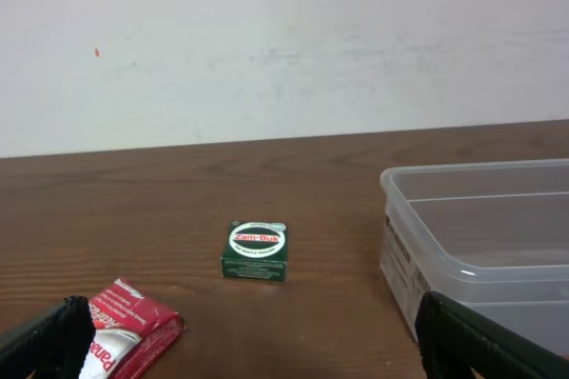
To move the container @ (481, 245) farther from the frame's centre, would a right or left pan of the camera help? Answer in JSON.
Answer: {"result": "left"}
Suppose a fan blew on the red ActiFast packet @ (139, 326) from the side that faces the centre of the picture. Which way would it get pushed, right or left? Answer in JSON.
Answer: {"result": "left"}
